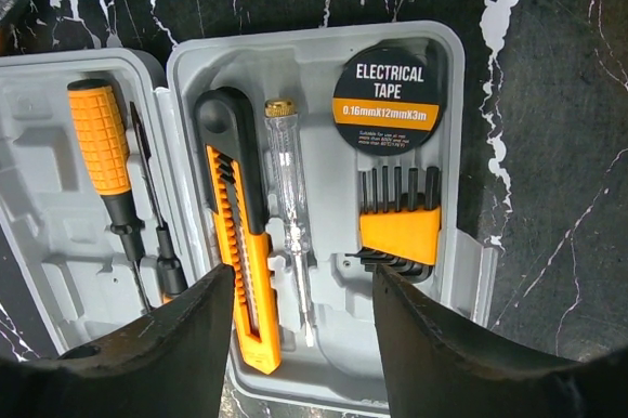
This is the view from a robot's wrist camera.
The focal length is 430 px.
If the utility knife at pixel column 237, row 252 were nudged slightly to the left from the camera's view, would the utility knife at pixel column 237, row 252 and the orange-handled screwdriver at pixel column 101, row 143 end up further apart or closer together? closer together
If I drag the utility knife at pixel column 237, row 252 straight toward the orange-handled screwdriver at pixel column 101, row 143, which way does it move in the image, right or left? left
